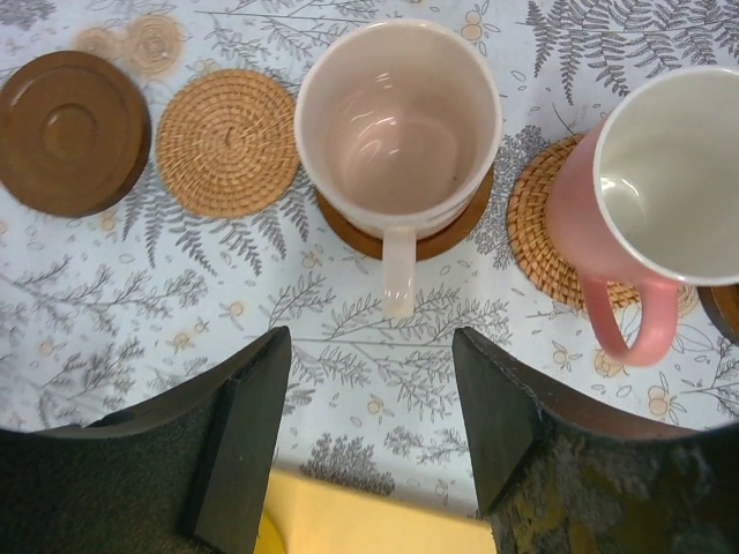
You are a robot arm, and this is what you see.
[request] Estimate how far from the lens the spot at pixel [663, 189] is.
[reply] About 24.0 cm
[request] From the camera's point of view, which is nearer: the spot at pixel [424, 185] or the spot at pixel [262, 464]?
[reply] The spot at pixel [262, 464]
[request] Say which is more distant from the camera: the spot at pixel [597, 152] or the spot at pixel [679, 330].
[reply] The spot at pixel [679, 330]
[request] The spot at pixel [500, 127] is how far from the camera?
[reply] About 18.3 cm
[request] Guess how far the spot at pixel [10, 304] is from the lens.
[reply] About 30.3 cm
